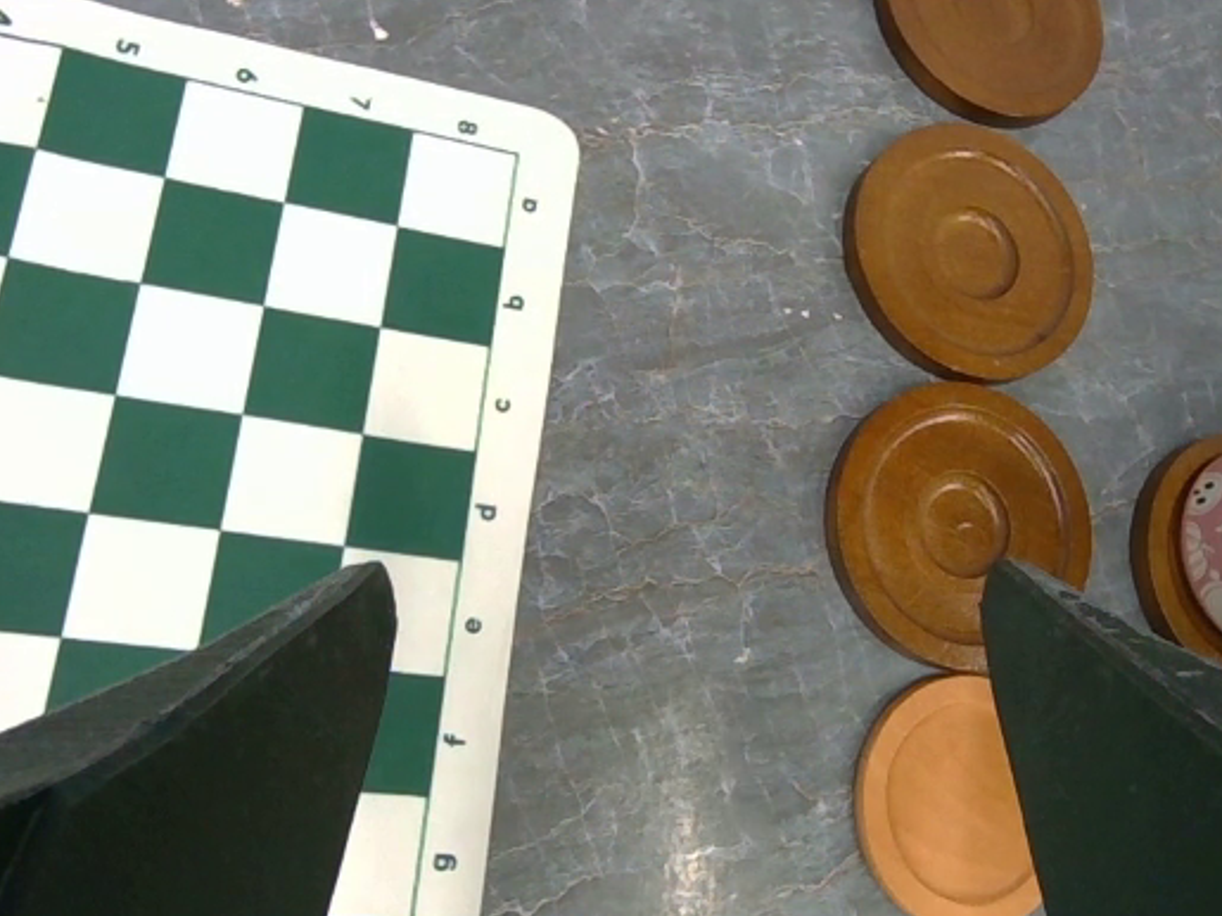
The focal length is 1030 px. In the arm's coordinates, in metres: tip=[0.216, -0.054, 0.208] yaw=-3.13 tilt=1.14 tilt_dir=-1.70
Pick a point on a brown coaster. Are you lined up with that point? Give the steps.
Brown coaster: at (966, 233)
Where the gripper would land if it went straight down: (511, 658)
Error right in the image ≈ 0.175 m
Error up in the image ≈ 0.172 m
Image right, in the arm's axes = (cos(yaw), sin(yaw)) = (cos(-3.13), sin(-3.13)) = (-1.000, -0.012)
Image up, in the arm's axes = (-sin(yaw), cos(yaw)) = (0.012, -1.000)
Move = error right × image right + error up × image up = 0.175 × (-1.000, -0.012) + 0.172 × (0.012, -1.000) = (-0.173, -0.174) m
Target = tip + move = (0.216, -0.054) + (-0.173, -0.174) = (0.043, -0.228) m
Length of the move = √((-0.173)² + (-0.174)²) = 0.245 m
Lined up (within 0.02 m)? 0.245 ≥ 0.02, so no
